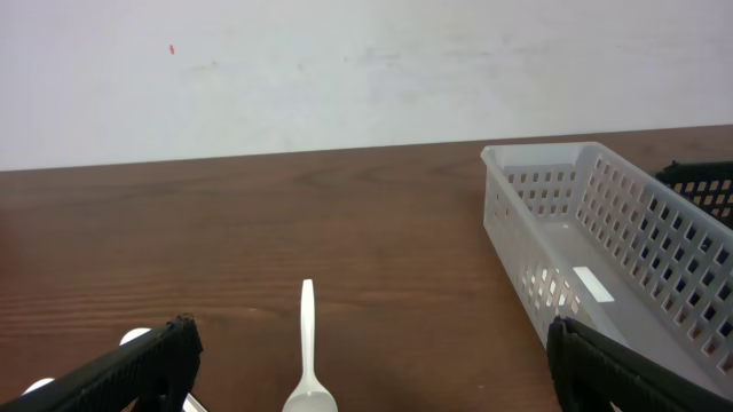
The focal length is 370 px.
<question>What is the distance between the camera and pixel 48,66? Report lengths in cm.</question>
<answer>Approx. 50.5 cm.</answer>
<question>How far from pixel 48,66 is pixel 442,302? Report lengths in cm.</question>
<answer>Approx. 60.2 cm.</answer>
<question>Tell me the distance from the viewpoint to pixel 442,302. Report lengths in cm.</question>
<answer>Approx. 32.6 cm.</answer>
